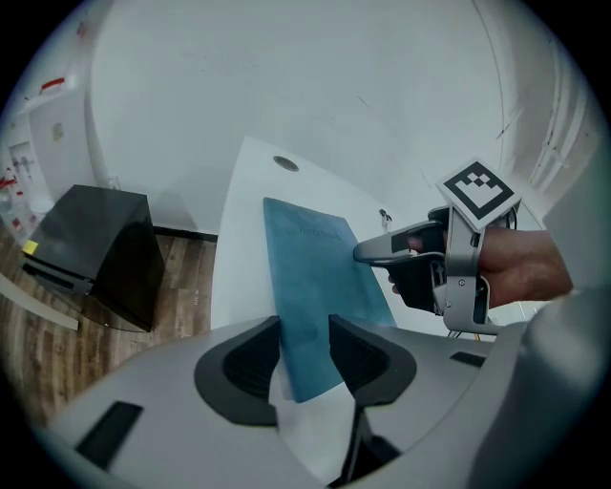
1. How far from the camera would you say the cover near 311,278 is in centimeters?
around 13.2 cm
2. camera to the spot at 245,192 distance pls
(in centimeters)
around 18.6 cm
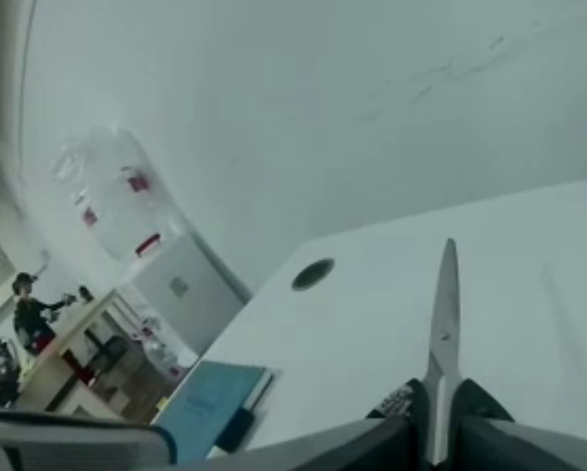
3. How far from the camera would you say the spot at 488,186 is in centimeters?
around 50.5 cm
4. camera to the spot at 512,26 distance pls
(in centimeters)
around 35.8 cm
